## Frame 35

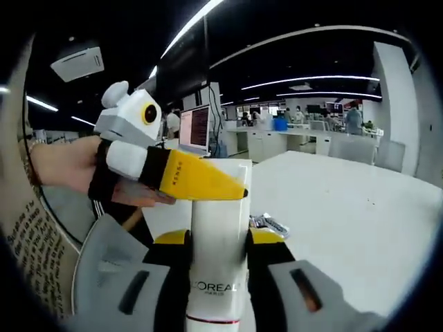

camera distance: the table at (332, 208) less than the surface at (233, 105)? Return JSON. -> {"answer": true}
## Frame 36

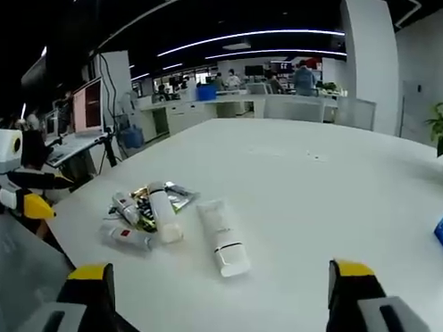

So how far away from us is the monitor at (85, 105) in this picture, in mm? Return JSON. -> {"answer_mm": 652}
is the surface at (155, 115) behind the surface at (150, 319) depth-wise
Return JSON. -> {"answer": true}
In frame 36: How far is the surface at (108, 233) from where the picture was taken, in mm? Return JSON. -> {"answer_mm": 287}
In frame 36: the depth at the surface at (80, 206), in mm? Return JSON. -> {"answer_mm": 424}
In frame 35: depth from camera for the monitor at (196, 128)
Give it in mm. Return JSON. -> {"answer_mm": 739}
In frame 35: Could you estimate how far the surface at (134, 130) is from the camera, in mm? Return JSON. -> {"answer_mm": 136}
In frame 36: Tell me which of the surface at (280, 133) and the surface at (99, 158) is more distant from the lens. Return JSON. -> {"answer": "surface at (99, 158)"}
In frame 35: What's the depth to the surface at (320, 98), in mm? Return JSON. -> {"answer_mm": 4135}
